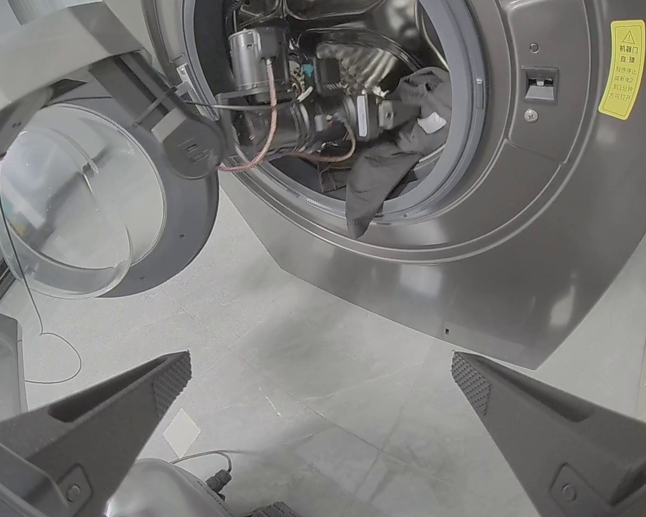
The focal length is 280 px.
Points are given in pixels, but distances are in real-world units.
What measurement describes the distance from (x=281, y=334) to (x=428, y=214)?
47.0cm

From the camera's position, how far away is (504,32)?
0.351 ft

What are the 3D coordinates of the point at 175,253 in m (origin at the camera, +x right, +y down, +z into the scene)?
(-0.258, -0.003, 0.457)

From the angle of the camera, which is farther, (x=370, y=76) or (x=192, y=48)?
(x=370, y=76)

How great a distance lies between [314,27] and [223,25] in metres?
0.275

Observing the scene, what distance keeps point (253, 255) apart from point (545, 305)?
0.726m

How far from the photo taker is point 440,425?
1.388ft

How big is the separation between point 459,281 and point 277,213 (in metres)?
0.290

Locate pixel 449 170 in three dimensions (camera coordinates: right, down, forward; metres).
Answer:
(0.101, -0.067, 0.205)

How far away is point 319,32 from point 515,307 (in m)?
0.565

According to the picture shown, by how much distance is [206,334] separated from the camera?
2.320 ft

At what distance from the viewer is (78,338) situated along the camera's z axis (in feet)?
2.918

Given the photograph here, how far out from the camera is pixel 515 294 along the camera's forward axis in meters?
0.274

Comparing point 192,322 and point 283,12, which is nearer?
point 283,12

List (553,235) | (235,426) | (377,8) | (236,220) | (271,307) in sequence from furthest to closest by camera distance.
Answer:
1. (236,220)
2. (271,307)
3. (235,426)
4. (377,8)
5. (553,235)

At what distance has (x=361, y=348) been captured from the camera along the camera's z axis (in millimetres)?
557

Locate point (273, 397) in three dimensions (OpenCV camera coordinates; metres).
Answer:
(-0.098, 0.286, 0.550)

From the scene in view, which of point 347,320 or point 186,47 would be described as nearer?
point 186,47

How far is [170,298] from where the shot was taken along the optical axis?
84.6cm

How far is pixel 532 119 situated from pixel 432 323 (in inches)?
14.93

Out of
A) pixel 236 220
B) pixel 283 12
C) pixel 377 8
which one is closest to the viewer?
pixel 377 8

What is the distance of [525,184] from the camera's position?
0.175 meters

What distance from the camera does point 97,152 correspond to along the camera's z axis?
0.299 metres
